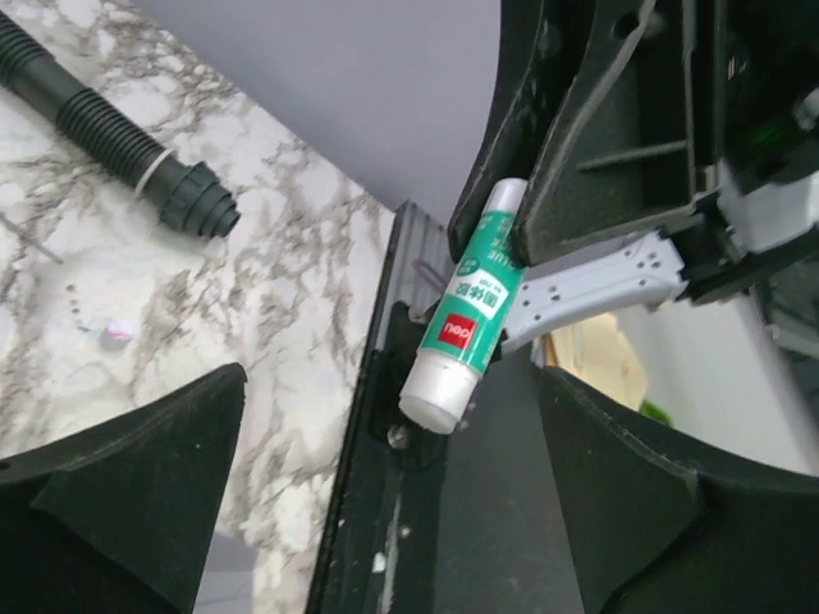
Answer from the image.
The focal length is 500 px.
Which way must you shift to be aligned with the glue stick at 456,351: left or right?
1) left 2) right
2)
